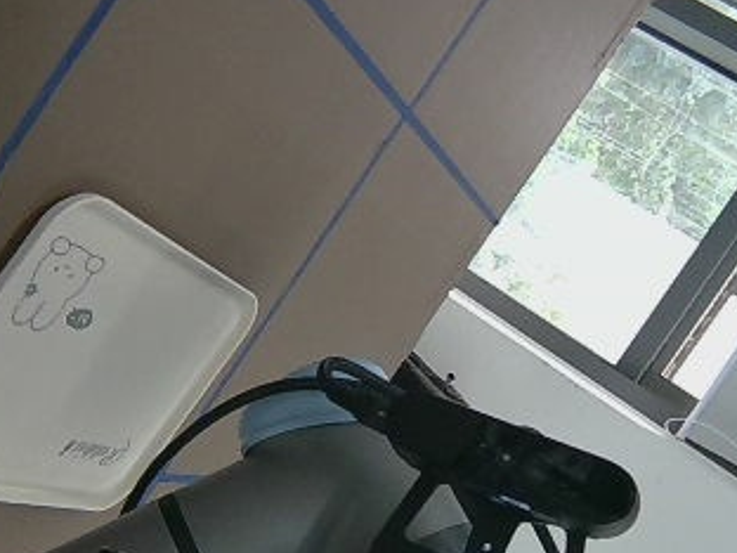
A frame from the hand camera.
the tray near 69,365 depth value - 0.777 m.
camera depth of the spot at 315,204 - 0.946 m.
viewer distance to the spot at 102,145 - 0.682 m.
closer to viewer the spot at 643,249 vs the spot at 608,24 - The spot at 608,24.
range to the spot at 471,50 - 1.020 m.
the spot at 395,199 depth value - 1.068 m.
the spot at 735,386 depth estimate - 2.458 m.
